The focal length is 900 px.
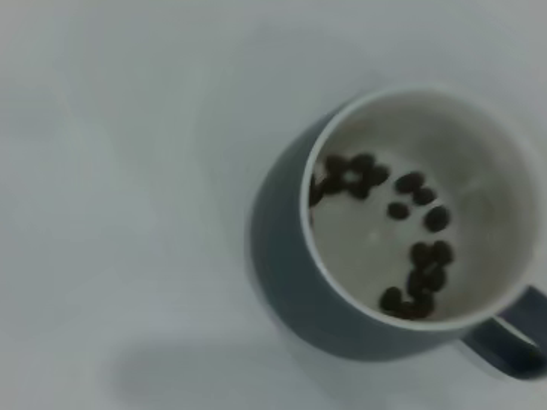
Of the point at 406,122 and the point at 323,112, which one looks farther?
the point at 323,112

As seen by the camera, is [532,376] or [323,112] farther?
[323,112]

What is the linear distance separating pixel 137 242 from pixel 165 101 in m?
0.058

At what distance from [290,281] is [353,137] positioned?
5.3 centimetres

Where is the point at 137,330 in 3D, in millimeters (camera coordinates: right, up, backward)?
(-52, -48, -345)

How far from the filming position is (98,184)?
352 mm

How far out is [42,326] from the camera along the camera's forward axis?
0.340 m

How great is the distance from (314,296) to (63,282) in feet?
0.356

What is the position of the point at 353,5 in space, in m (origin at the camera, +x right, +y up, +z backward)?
(0.032, 0.082, -0.375)

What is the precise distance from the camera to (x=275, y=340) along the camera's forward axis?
0.352 meters

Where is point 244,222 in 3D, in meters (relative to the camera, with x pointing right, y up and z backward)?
(-0.011, -0.007, -0.357)

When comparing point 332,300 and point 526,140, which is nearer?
point 332,300

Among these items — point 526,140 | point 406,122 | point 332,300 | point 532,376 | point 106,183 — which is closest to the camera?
point 332,300

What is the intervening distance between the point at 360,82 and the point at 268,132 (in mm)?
44

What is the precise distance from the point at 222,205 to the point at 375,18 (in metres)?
0.100

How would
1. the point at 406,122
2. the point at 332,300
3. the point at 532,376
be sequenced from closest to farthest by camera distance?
the point at 332,300 < the point at 406,122 < the point at 532,376

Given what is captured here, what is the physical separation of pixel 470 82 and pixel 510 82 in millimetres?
17

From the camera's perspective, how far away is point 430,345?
1.034 feet

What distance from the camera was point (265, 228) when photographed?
12.44 inches

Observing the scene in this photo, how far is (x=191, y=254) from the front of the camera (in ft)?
1.155

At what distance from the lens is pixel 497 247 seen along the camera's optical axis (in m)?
0.296

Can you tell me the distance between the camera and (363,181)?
0.345m

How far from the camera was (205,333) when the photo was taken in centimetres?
34.8
